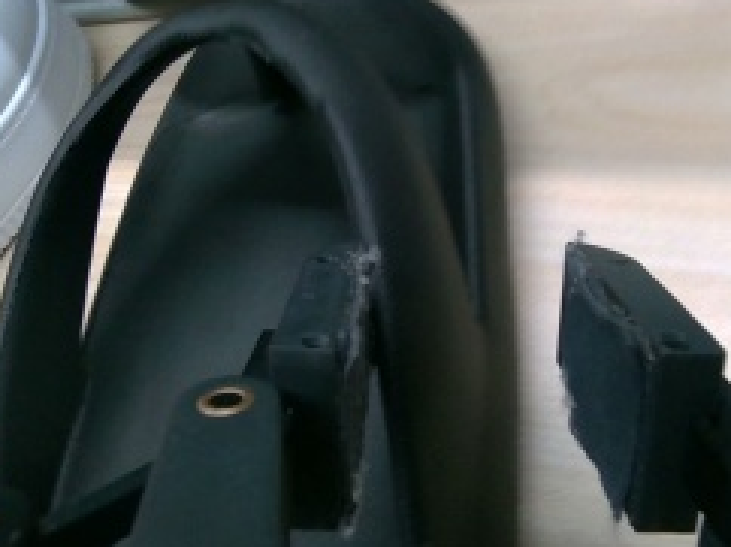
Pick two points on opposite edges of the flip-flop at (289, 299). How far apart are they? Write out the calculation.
Physical size: about 13.7 cm
Opposite edges: (4, 299), (508, 299)
Size in the image = 508 - 4 = 504 px
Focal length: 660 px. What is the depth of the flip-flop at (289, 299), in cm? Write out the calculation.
Distance = focal length * physical size / size in the image = 660 * 13.7 / 504 = 17.9 cm
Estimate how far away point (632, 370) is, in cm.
7.3
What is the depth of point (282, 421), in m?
0.07
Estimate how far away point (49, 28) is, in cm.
27.3
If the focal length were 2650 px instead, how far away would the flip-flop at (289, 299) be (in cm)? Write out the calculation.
Distance = focal length * physical size / size in the image = 2650 * 13.7 / 504 = 72.0 cm
